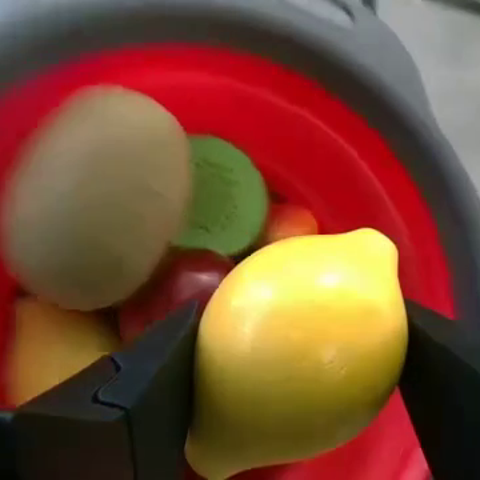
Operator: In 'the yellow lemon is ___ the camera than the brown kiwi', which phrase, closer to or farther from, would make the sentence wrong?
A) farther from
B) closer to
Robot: A
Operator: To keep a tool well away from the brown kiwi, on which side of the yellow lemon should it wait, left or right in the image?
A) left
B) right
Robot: B
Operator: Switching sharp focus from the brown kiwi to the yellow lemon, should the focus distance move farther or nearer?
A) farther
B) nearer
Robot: B
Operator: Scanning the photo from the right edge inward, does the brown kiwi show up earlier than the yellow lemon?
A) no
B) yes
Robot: A
